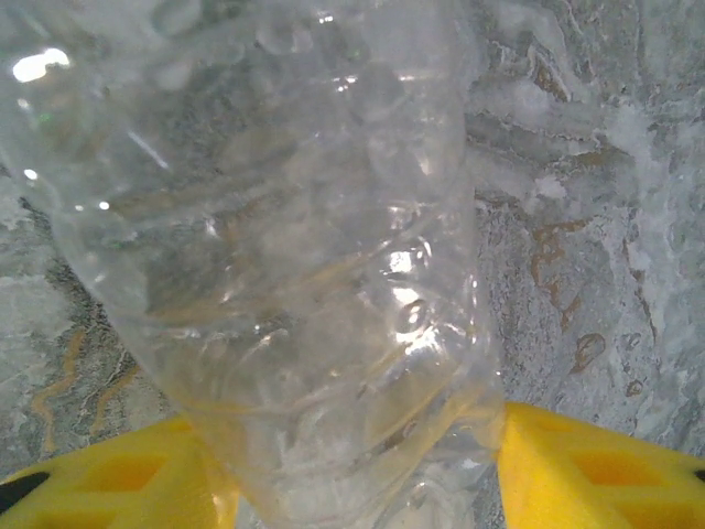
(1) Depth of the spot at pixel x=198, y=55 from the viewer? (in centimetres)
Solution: 8.4 centimetres
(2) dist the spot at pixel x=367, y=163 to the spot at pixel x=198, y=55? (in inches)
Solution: 1.6 inches
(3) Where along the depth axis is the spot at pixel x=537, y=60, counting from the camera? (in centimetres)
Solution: 11.2 centimetres
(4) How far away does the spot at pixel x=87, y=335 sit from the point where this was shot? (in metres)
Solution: 0.089 metres
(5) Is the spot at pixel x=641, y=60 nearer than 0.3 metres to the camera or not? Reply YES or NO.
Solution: YES
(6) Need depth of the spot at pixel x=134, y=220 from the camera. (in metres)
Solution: 0.085 metres
